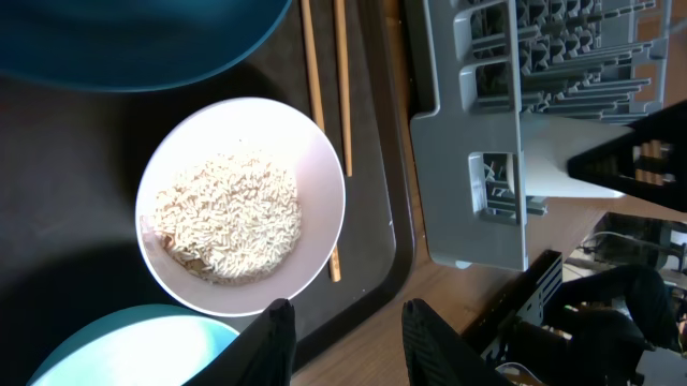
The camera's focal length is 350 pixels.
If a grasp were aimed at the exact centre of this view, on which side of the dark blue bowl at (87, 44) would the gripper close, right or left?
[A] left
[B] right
B
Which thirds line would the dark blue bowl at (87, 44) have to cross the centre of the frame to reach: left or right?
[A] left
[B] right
B
